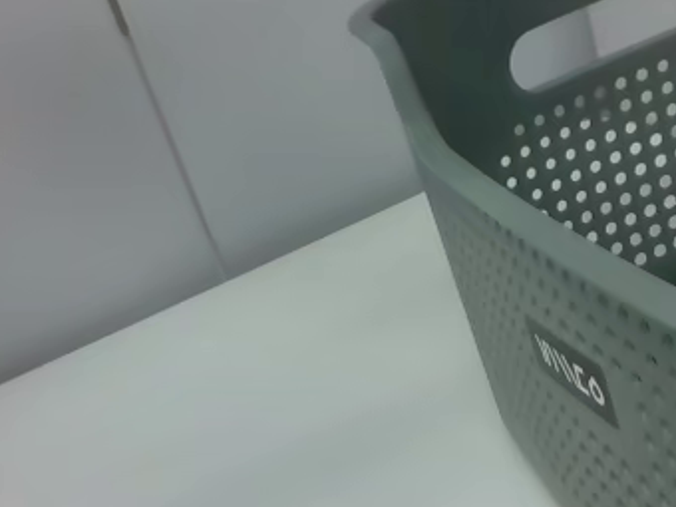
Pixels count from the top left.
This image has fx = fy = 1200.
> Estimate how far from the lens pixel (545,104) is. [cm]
approximately 52.2 cm
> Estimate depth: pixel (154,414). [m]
approximately 0.665 m
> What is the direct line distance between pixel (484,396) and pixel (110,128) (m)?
approximately 0.333 m
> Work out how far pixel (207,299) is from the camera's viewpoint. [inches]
approximately 30.9 in
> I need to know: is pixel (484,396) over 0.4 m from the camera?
yep
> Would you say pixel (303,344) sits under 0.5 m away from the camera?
nope
